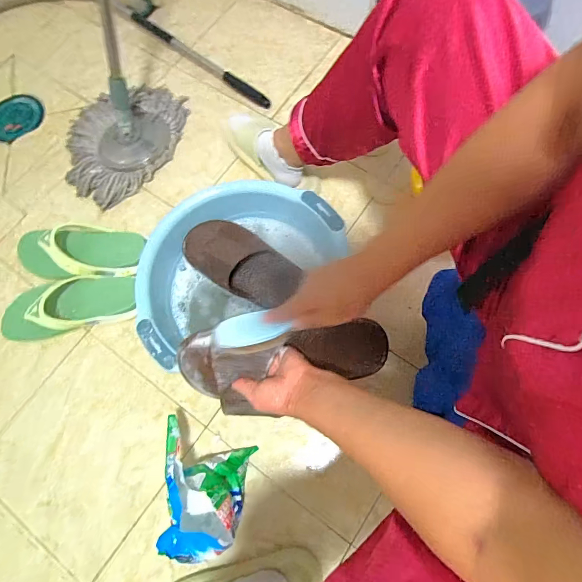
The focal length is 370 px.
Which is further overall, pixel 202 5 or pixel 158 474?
pixel 202 5

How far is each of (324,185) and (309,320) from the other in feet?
1.59

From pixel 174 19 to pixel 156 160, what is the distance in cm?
47.8

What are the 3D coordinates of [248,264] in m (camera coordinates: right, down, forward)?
(-0.075, -0.046, 0.650)

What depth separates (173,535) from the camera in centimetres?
53.5

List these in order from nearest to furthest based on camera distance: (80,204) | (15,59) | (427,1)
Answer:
(427,1), (80,204), (15,59)

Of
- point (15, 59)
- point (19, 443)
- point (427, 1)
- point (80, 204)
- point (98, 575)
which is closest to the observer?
point (427, 1)

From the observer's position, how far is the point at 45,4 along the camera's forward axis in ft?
3.37

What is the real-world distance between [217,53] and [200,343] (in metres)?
0.84

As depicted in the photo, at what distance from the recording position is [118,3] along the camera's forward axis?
1000mm

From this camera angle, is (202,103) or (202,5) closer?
(202,103)

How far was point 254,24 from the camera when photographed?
1004 millimetres

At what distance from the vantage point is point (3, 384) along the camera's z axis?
0.72 m

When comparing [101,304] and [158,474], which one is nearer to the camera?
[158,474]

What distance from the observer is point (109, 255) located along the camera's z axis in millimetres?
746

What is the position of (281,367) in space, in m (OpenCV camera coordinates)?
(-0.012, 0.097, 0.469)

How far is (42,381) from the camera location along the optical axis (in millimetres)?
716

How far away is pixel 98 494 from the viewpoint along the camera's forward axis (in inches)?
25.28

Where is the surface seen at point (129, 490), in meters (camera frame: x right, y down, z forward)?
(-0.276, 0.343, 0.639)

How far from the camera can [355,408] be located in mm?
351

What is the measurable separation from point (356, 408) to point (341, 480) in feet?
1.23

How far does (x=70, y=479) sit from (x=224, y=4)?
1.22 meters

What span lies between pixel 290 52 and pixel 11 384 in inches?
39.05
